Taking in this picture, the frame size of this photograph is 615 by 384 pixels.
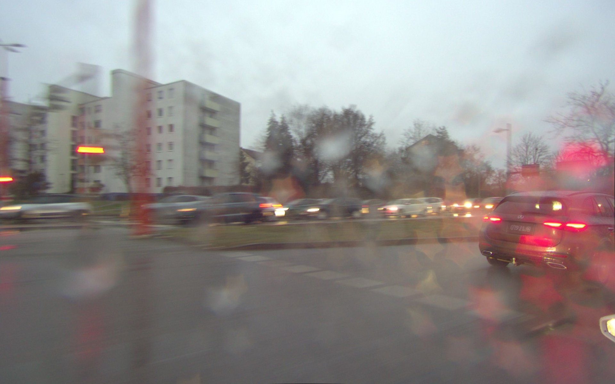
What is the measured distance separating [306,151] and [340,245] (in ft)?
104

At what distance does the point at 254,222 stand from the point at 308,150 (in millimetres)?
26339

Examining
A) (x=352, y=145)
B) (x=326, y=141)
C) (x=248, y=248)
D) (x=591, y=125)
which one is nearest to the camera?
(x=248, y=248)

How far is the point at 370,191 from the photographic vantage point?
4530cm

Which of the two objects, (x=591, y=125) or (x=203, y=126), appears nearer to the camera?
(x=591, y=125)

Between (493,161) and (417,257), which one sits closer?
(493,161)

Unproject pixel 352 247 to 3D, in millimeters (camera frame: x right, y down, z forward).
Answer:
(1199, 1441, 8821)

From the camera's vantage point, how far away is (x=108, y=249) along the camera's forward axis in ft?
25.6

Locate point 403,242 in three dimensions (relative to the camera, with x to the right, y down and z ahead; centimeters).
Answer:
(283, 140, 958)

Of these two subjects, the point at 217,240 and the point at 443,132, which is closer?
the point at 217,240

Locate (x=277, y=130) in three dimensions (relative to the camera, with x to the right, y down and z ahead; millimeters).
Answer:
(-3809, -7224, 36847)

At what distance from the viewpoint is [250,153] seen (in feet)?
132

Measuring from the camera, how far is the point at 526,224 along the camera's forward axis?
509 centimetres

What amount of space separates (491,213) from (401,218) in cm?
1199

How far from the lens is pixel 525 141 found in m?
5.25

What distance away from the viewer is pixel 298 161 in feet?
141

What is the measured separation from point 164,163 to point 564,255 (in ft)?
178

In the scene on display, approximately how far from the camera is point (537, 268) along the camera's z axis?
190 inches

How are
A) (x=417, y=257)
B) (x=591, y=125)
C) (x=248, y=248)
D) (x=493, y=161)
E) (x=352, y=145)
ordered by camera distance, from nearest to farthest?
1. (x=493, y=161)
2. (x=417, y=257)
3. (x=248, y=248)
4. (x=591, y=125)
5. (x=352, y=145)

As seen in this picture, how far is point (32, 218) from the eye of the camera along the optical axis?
1844 cm

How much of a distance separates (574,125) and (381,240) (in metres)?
31.0

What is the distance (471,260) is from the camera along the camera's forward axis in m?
5.65

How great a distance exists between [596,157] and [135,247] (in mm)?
37395
